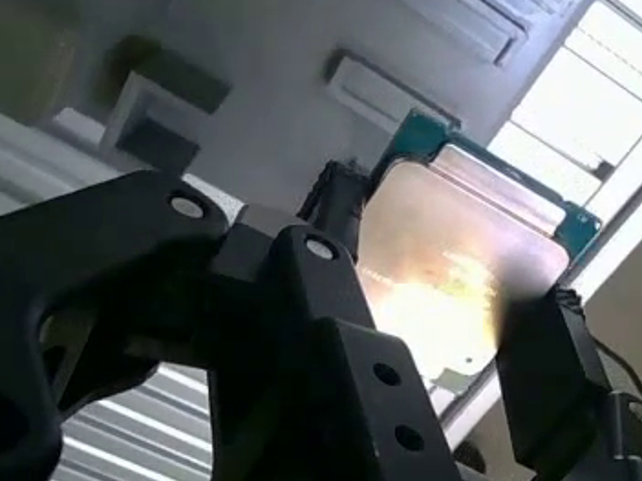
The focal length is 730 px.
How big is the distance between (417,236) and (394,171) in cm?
1.3

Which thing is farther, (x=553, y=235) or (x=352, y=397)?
(x=553, y=235)

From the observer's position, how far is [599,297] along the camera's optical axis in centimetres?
126.7

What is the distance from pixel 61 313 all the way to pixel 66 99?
5.08 inches

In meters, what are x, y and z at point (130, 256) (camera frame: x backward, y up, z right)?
(-0.093, -0.002, -0.023)

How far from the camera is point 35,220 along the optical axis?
92 mm

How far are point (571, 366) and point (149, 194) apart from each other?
0.074 meters

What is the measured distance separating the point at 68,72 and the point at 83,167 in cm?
17.6

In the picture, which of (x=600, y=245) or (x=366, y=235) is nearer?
(x=366, y=235)

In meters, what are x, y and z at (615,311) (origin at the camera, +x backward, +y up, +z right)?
(-1.277, -0.131, 0.545)

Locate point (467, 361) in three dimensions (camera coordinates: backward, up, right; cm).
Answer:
(-14.9, -2.5, 3.1)

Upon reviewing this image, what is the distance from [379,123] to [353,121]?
1.7 centimetres

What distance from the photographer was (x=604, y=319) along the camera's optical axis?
1289mm

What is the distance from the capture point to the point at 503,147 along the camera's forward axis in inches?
12.86

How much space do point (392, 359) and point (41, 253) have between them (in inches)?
1.67

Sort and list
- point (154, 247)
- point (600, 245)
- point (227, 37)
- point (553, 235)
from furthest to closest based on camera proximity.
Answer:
point (600, 245) → point (227, 37) → point (553, 235) → point (154, 247)

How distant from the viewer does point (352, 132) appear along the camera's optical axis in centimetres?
32.3

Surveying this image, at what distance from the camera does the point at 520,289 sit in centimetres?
13.6

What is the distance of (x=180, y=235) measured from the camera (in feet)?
0.337

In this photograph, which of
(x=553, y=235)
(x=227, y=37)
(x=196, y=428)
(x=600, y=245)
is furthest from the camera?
(x=196, y=428)

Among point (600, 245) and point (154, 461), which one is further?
point (154, 461)

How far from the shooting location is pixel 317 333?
0.089m

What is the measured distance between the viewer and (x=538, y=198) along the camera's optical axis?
131mm
